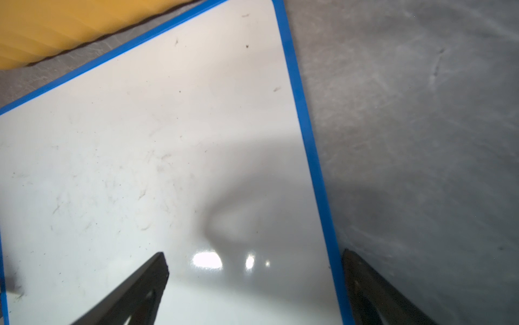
Operator: If the gripper swept sideways toward the yellow block at x=44, y=27, which of its sides, left or right, would the gripper reach first, as seen from the camera?
Robot: right
Operator: Would panning the wrist camera slightly left bring the whiteboard at x=154, y=152 nearer the image centre?
Robot: yes
